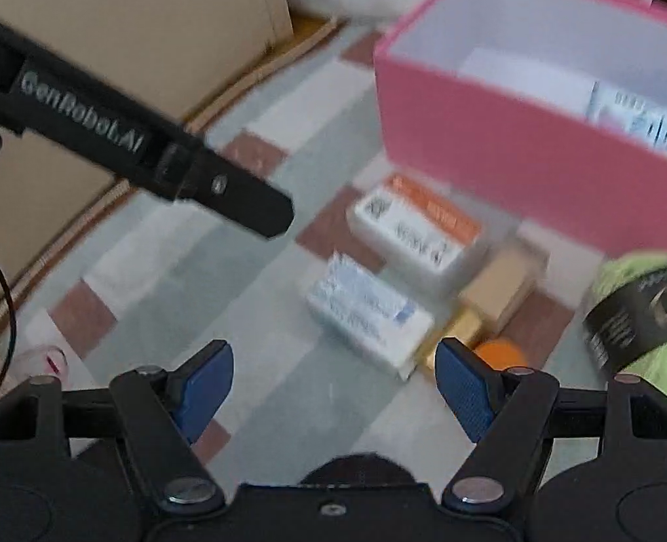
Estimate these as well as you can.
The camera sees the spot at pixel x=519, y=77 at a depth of 16.4 in.
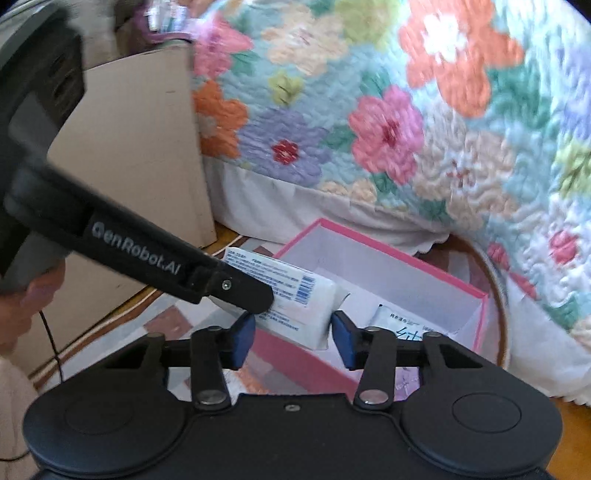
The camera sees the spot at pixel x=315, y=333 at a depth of 5.1 in.
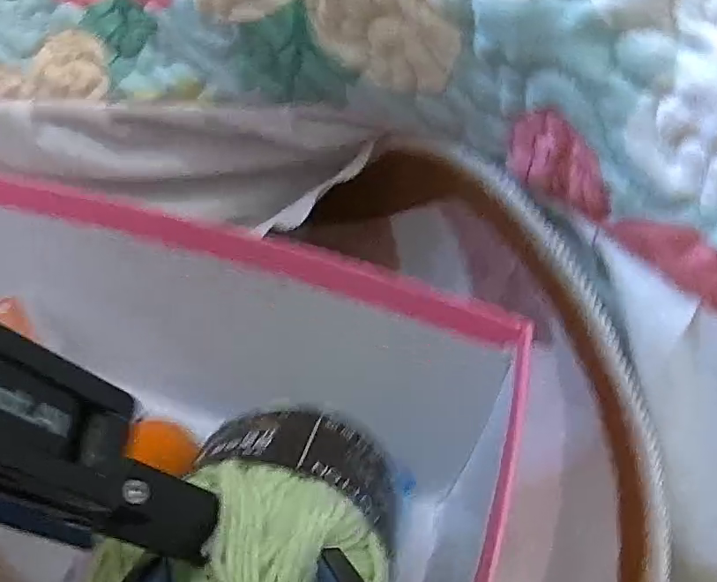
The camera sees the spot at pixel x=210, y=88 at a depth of 11.2 in.
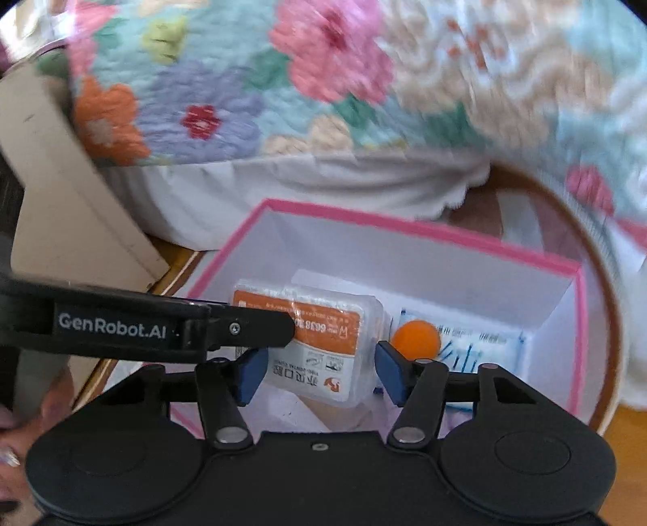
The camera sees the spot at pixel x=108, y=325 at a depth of 2.6 in.
